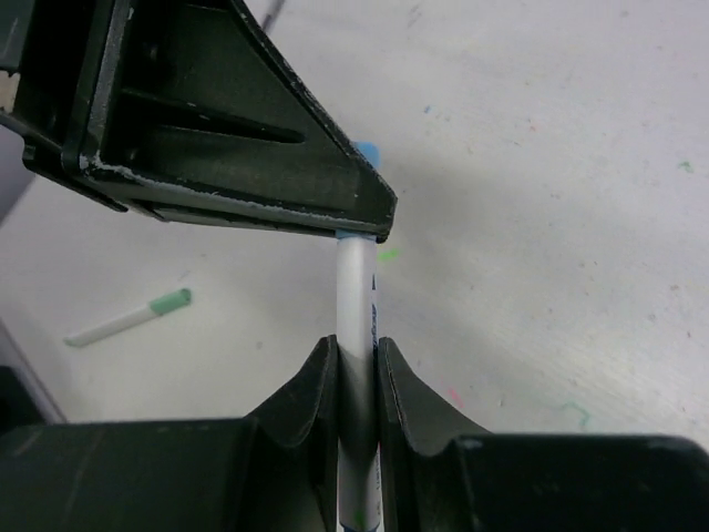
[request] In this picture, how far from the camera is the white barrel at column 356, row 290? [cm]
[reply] 14.3 centimetres.
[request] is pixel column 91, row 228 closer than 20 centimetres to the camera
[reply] No.
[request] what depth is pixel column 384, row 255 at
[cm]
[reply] 28.3 centimetres.
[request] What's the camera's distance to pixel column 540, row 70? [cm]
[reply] 28.3 centimetres.
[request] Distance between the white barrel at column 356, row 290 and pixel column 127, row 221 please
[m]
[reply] 0.318 metres.
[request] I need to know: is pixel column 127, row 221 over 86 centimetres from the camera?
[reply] No.
